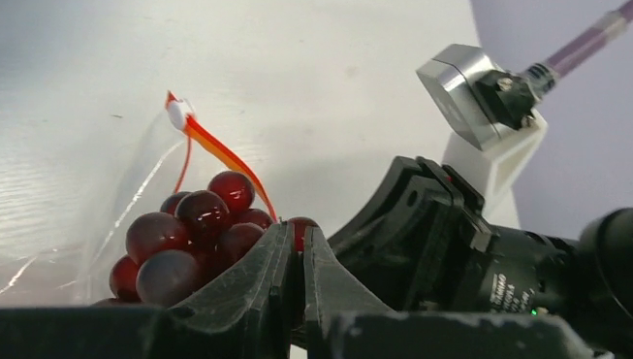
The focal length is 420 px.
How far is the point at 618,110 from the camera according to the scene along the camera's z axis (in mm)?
599

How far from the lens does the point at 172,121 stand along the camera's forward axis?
1.048 feet

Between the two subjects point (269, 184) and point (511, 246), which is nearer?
point (511, 246)

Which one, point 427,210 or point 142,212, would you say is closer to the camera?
point 427,210

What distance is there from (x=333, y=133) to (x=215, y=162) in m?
0.144

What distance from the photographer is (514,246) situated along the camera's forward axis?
196 millimetres

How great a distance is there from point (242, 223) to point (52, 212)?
0.186 meters

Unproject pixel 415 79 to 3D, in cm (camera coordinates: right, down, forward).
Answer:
(13.2, -13.4, 56.4)

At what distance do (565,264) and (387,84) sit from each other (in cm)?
36.0

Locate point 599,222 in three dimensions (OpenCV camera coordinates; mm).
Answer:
(130, 20, 193)

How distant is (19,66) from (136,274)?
21.9cm

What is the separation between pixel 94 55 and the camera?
305 mm

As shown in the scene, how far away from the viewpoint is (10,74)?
269 millimetres

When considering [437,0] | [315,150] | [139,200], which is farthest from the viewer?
[437,0]

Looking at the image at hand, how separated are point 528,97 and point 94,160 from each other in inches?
10.70

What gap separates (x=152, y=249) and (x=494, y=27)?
0.722 meters

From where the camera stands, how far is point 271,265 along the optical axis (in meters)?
0.102

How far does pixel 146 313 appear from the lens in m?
0.034

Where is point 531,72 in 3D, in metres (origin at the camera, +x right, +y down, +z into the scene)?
(0.086, -0.043, 0.168)

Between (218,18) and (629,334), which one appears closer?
(629,334)

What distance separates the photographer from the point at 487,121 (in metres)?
0.175

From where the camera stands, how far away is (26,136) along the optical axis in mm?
269

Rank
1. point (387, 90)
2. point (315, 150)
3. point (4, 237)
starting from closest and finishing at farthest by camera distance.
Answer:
point (4, 237), point (315, 150), point (387, 90)
